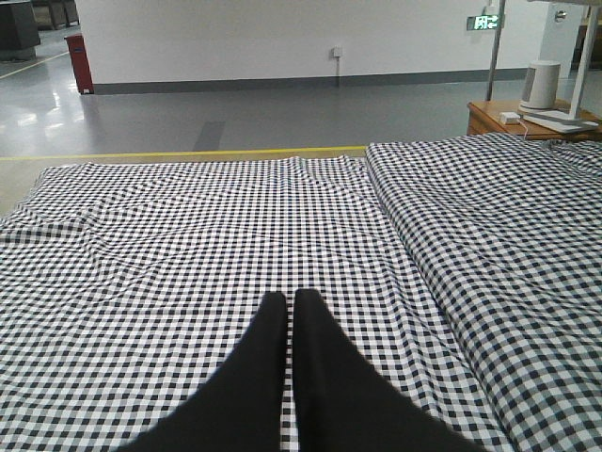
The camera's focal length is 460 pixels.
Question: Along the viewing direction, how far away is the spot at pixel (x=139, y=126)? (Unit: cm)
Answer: approximately 376.4 cm

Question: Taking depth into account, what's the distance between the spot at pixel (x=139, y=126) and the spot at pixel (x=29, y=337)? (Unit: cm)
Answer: approximately 319.5 cm

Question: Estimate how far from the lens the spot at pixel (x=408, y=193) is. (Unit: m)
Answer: approximately 1.107 m

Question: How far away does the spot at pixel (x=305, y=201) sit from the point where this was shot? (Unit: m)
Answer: approximately 1.214 m

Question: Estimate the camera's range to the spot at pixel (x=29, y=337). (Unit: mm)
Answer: approximately 787 mm

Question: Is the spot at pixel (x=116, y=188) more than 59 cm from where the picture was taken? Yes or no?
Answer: yes

